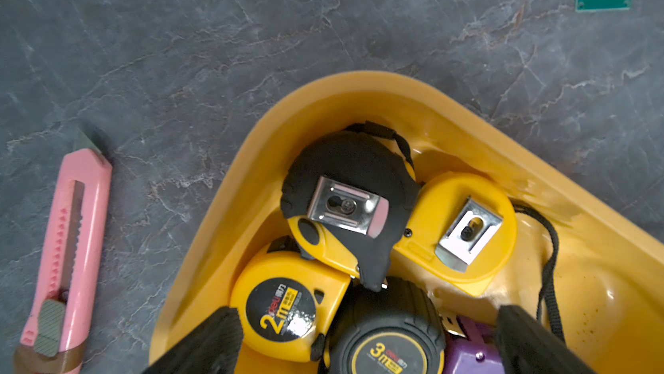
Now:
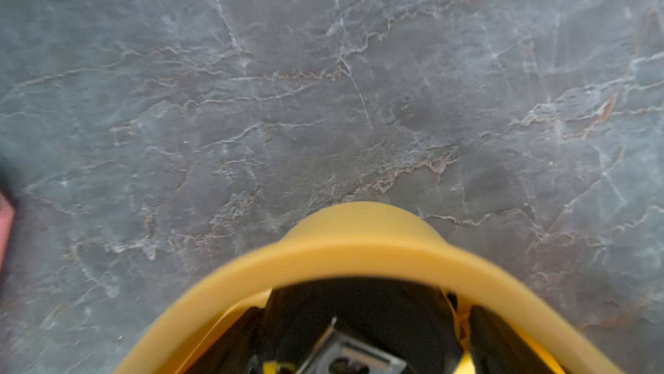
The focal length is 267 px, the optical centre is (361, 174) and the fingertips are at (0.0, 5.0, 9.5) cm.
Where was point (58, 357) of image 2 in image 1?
[153, 274]
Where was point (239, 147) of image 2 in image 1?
[261, 93]
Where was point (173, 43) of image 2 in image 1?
[205, 26]
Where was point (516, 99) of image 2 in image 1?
[452, 23]
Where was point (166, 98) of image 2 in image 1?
[205, 66]
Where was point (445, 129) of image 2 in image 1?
[405, 53]
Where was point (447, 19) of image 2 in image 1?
out of view
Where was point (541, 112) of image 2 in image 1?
[471, 29]
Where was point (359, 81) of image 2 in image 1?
[337, 30]
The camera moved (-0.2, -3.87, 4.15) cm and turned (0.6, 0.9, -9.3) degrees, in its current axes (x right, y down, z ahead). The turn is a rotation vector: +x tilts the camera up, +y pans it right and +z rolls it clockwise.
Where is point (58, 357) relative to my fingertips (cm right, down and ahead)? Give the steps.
Same point in image 1: (153, 274)
Lens distortion: small
With the camera's turn undone = (153, 274) rotated by (-0.6, -0.9, 9.3) degrees = (132, 243)
Shift in y = 243 − 357 = -114 px
Pixels from centre = 243 − 174 = 69 px
Depth = (focal length × move down − pixels from centre × move ahead) / shift = (267 × (-3.87) − 69 × 4.15) / (-114) = (-1033.29 − 286.35) / (-114) = -1319.64 / (-114) = 11.6 cm
Right of the camera ≈ -13.2 cm
Down from the camera ≈ 7.4 cm
From the fingertips = (right, down, depth) − fingertips = (-13.2, 7.4, 11.6) − (0.0, 5.0, 9.5) = (-13.2, 2.4, 2.1) cm
Between the fingers? no
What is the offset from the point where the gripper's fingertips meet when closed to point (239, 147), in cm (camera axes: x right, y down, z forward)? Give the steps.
Same point in image 1: (261, 93)
Lens distortion: small, but non-square pixels can throw off triangulation
Depth by eye ≈ 10.4 cm
Right of the camera = (x − centre x) × depth / focal length = (239 − 361) × 10.4 / 267 = -4.8 cm
Down from the camera = (y − centre y) × depth / focal length = (147 − 174) × 10.4 / 267 = -1.1 cm
From the fingertips = (right, down, depth) − fingertips = (-4.8, -1.1, 10.4) − (0.0, 5.0, 9.5) = (-4.8, -6.1, 0.9) cm
Between the fingers? no
